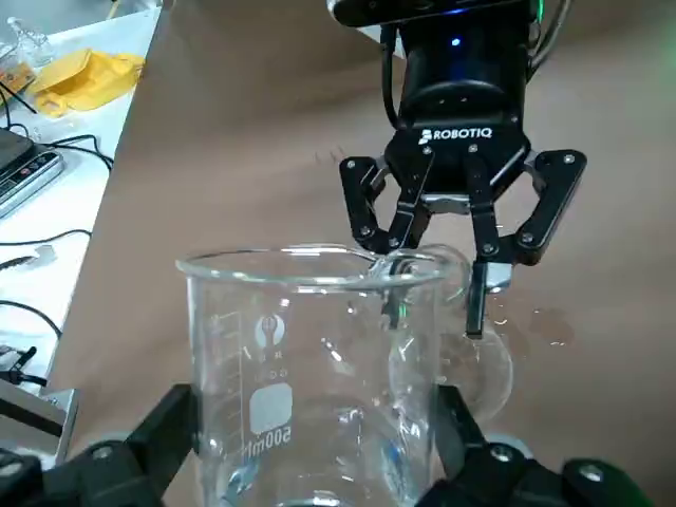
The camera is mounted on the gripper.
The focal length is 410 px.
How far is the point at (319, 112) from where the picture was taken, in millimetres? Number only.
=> 622
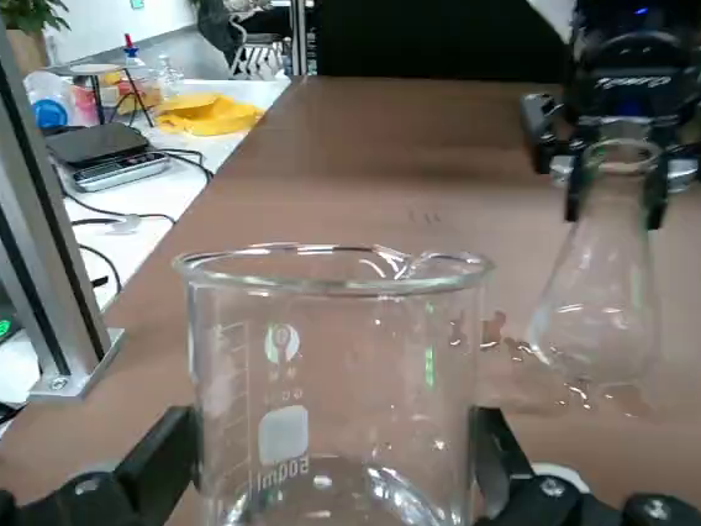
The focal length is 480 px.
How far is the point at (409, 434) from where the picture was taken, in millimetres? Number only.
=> 146
